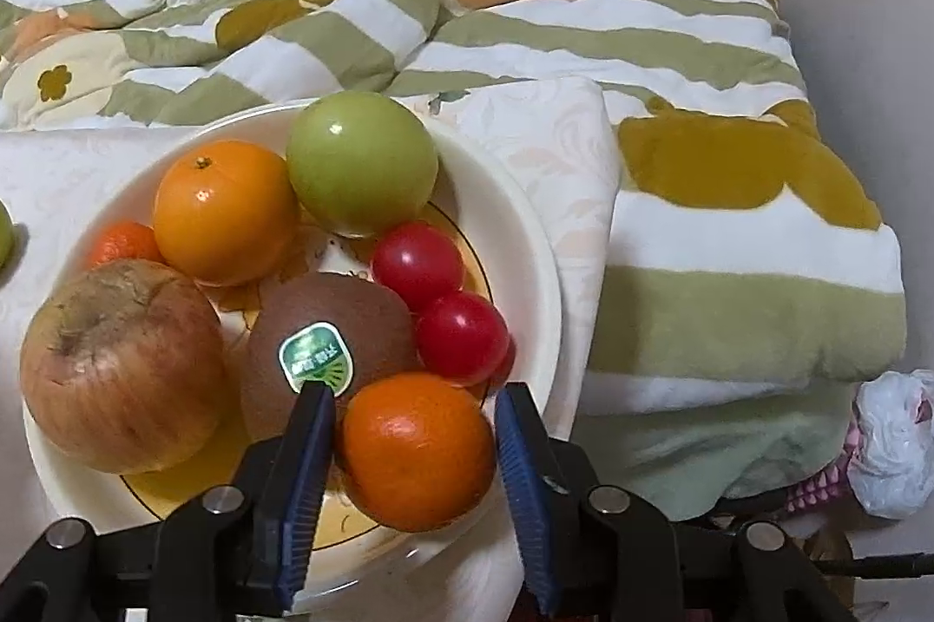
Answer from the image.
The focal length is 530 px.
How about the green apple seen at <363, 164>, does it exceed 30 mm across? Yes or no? Yes
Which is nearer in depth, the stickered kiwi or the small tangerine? The stickered kiwi
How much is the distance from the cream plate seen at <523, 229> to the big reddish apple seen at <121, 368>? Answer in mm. 129 mm
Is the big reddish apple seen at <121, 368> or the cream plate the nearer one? The big reddish apple
